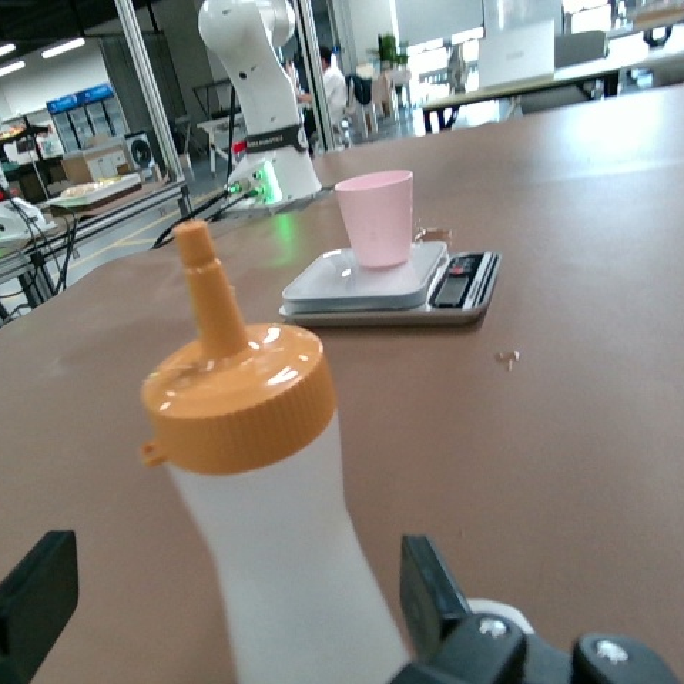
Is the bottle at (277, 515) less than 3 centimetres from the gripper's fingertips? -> yes
